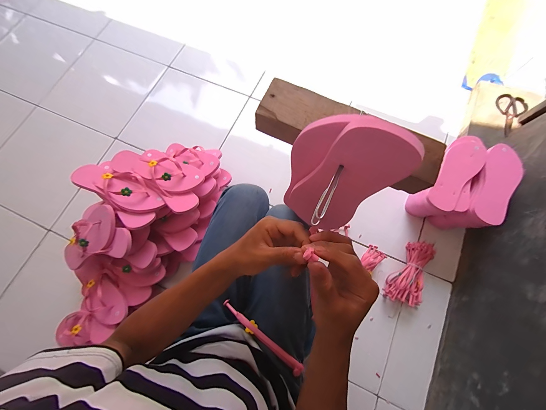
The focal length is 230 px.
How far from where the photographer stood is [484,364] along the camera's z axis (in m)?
0.548

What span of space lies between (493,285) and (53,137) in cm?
165.5

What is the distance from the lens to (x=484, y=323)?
1.937ft

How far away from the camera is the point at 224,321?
0.468 meters

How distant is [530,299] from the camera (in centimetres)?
51.5

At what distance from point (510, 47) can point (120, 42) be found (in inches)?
75.68

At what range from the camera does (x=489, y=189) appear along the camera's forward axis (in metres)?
0.619

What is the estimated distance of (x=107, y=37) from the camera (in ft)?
3.519

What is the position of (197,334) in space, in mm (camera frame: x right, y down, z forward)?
(-149, 255, 453)

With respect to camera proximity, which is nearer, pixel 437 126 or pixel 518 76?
pixel 437 126

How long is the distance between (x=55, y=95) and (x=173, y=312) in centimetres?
123.2

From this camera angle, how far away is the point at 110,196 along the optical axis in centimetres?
56.0

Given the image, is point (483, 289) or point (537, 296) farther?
point (483, 289)

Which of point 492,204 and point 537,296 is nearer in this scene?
point 537,296

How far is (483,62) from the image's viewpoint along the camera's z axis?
1.162 metres

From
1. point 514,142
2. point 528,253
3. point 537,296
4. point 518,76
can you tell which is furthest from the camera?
point 518,76

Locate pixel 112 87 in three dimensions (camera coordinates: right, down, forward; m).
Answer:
(-0.853, -0.623, 1.222)

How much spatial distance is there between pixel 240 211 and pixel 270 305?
196mm

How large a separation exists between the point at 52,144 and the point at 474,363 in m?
1.675

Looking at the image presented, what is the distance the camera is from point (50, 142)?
1.005 m

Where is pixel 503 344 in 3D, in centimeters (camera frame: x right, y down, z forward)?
(53.2, 32.1, 53.0)

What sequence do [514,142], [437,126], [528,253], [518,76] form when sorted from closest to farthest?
[528,253], [514,142], [437,126], [518,76]

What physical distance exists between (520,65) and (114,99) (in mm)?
2004
